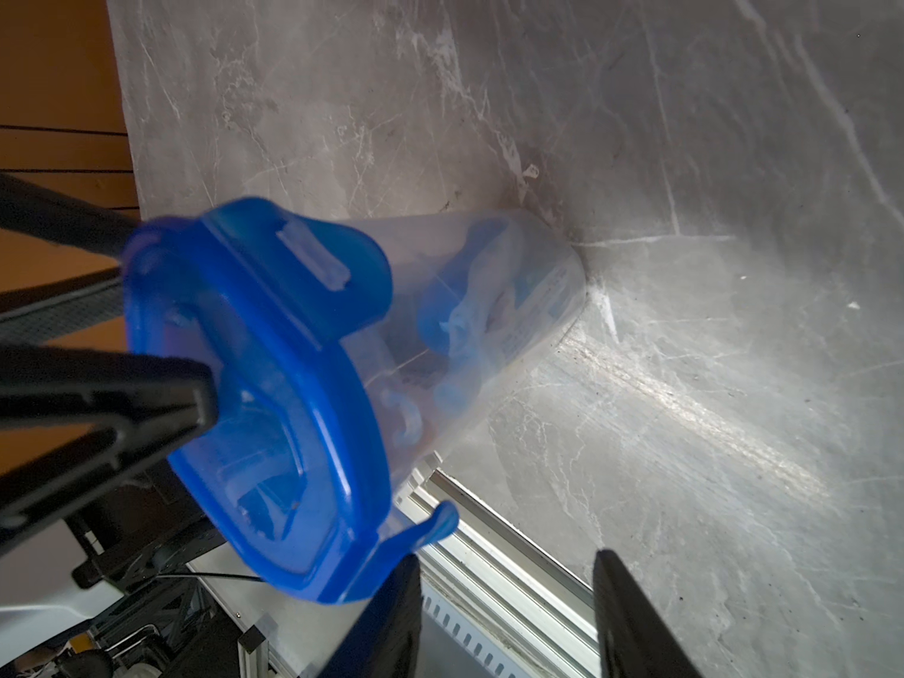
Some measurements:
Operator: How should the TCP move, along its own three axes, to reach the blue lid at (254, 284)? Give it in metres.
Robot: left by 0.04 m / up by 0.07 m / forward by 0.00 m
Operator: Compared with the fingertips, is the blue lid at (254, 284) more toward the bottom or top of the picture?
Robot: top
